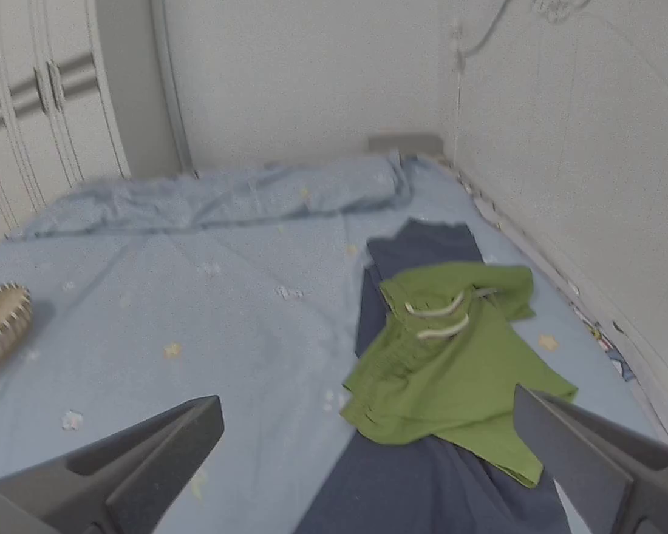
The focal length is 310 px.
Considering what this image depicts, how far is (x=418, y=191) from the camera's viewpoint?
3.161 ft

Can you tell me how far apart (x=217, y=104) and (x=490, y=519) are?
2042 mm

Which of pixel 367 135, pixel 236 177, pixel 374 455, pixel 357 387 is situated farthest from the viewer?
pixel 367 135

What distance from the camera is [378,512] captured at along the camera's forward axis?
277 mm

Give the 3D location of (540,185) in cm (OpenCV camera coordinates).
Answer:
(46.4, -17.8, 60.4)

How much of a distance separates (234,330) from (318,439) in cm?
24.8

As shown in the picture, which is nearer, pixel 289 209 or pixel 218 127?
pixel 289 209

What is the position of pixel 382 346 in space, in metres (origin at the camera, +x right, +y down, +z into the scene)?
(0.068, 0.115, 0.445)

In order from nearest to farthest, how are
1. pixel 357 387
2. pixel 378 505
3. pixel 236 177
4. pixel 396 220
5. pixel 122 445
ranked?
1. pixel 122 445
2. pixel 378 505
3. pixel 357 387
4. pixel 396 220
5. pixel 236 177

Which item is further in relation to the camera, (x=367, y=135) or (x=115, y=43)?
(x=367, y=135)

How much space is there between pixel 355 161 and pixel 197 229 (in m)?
0.55

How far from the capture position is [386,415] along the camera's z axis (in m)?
0.34

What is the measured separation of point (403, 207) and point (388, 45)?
1.19 metres

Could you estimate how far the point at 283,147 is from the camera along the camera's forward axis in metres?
1.79

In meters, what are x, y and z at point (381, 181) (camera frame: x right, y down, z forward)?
(0.137, -0.252, 0.894)

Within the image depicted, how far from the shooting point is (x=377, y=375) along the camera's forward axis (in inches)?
15.38

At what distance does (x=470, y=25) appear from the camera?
0.83 m

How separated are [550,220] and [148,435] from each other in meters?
0.74

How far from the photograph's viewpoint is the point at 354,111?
1.66 metres

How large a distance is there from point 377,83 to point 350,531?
6.059 ft

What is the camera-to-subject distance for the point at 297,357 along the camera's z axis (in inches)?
18.60

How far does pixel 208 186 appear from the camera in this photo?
1.00 metres

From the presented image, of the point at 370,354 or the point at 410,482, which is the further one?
the point at 370,354
